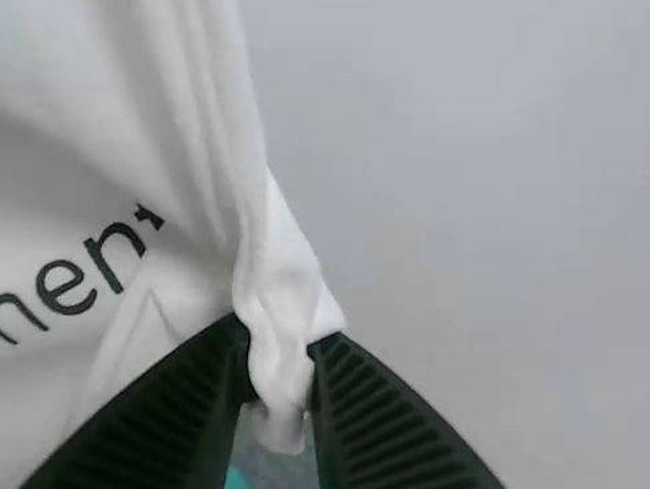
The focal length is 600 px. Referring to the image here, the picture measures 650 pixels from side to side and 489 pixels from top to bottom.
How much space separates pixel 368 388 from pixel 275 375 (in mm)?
24

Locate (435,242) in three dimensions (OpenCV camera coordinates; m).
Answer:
(0.099, -0.002, 0.532)

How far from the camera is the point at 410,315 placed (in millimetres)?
544

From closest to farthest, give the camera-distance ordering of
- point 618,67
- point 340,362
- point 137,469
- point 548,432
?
point 137,469, point 340,362, point 618,67, point 548,432

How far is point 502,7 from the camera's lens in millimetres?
498

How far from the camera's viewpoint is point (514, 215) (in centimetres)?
52.0

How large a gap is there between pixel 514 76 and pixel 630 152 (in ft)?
0.38

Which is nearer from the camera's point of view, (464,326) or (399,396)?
(399,396)

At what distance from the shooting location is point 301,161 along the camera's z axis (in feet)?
1.76

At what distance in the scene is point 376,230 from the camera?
21.19 inches

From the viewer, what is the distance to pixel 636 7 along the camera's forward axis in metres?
0.48

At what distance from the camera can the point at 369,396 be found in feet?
0.33

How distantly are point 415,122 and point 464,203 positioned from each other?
83 mm

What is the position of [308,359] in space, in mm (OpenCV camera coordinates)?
(-3, 23, 119)

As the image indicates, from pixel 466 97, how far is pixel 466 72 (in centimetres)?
2.1

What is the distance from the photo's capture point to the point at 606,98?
19.63 inches

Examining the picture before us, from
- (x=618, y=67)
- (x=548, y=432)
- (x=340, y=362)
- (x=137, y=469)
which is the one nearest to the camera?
(x=137, y=469)

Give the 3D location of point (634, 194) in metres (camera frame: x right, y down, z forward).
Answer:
(0.260, -0.042, 0.505)

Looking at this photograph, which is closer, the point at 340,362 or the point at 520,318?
the point at 340,362

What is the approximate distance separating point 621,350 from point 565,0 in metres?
0.30

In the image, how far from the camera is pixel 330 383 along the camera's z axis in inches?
4.16

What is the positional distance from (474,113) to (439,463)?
463mm

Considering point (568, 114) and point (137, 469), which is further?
point (568, 114)
